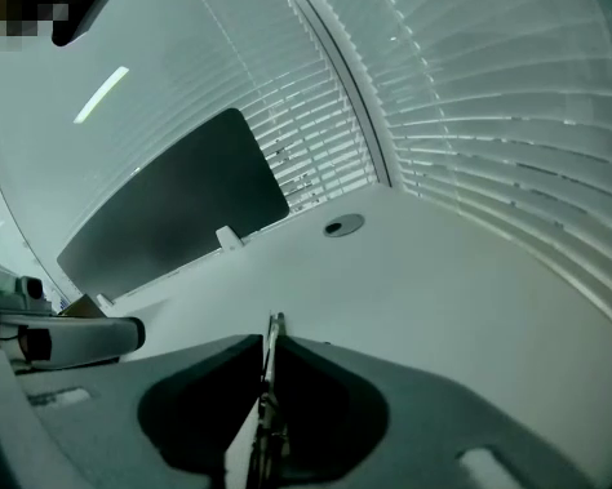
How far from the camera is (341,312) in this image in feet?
0.588

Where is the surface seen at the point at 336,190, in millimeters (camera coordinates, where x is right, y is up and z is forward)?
(69, 119, 424)

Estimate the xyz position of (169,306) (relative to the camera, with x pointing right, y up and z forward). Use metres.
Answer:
(-0.252, -0.121, 0.301)

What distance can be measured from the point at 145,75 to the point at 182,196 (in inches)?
12.10

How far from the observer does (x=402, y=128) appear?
1.035 feet

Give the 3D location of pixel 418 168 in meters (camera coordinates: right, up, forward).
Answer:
(0.214, 0.138, 0.332)

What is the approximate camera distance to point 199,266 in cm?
39.6

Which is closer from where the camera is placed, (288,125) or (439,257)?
(439,257)

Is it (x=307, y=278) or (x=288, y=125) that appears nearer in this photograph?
(x=307, y=278)

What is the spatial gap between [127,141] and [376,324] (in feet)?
1.893

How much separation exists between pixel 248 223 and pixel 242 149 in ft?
0.497

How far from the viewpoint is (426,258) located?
0.617ft

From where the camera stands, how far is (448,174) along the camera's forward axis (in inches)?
10.53

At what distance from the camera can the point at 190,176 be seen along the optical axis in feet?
1.056

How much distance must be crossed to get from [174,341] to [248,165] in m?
0.322

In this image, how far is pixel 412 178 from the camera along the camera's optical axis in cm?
36.7

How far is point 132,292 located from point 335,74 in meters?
0.765

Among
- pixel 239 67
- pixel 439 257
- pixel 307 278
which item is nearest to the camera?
pixel 439 257

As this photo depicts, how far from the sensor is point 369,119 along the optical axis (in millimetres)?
353

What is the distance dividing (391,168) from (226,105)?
37.6 centimetres

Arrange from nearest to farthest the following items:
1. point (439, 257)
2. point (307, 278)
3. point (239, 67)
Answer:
1. point (439, 257)
2. point (307, 278)
3. point (239, 67)

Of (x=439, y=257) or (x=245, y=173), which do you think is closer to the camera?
(x=439, y=257)

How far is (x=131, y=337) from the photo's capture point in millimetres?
83
